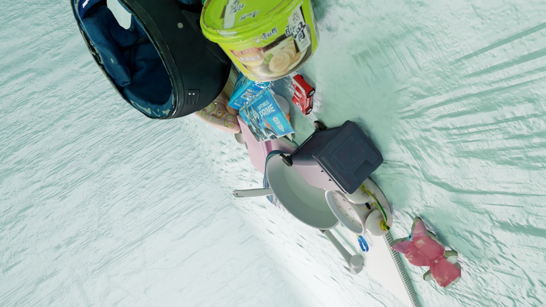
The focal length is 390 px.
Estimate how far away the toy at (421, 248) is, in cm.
58.4
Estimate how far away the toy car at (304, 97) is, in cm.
67.2
